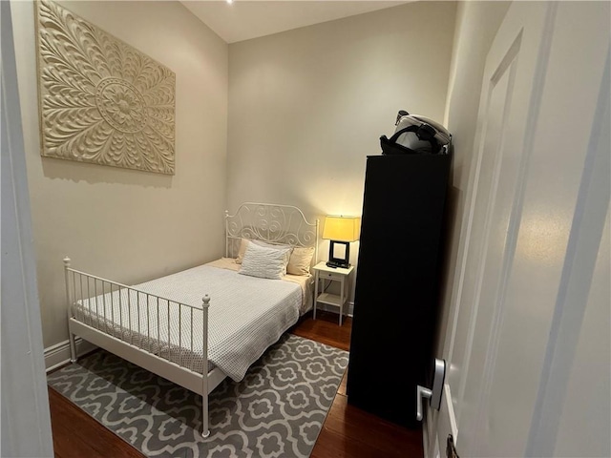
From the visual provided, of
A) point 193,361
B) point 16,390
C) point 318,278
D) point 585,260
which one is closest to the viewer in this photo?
point 585,260

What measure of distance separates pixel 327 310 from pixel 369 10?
3.53 metres

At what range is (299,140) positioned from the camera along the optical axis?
329 cm

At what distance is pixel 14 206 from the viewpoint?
405mm

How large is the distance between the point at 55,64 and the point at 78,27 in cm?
38

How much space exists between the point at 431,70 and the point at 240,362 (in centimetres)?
323

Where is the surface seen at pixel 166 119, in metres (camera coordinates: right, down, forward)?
(-1.50, -1.18, 2.77)

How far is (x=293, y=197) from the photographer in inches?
133

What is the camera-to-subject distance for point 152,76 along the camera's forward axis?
258 cm

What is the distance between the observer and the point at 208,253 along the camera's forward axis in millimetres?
3564

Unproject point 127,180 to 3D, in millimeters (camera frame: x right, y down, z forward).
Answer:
(-1725, -467, 2480)

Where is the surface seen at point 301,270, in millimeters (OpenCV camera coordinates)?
(-53, 513, 3160)

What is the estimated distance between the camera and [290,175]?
338 cm

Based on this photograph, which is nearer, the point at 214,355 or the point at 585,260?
the point at 585,260

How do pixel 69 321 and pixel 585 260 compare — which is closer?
pixel 585 260

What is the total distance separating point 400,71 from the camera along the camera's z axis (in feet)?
9.04

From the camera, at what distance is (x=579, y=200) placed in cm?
26

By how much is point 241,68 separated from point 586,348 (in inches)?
164

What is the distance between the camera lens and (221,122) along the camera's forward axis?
3.57 meters

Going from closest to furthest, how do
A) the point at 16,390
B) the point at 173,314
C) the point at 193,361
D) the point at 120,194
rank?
the point at 16,390, the point at 193,361, the point at 173,314, the point at 120,194

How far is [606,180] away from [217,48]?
4146mm

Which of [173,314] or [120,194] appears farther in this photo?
[120,194]

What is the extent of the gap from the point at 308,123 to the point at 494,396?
3.24 meters
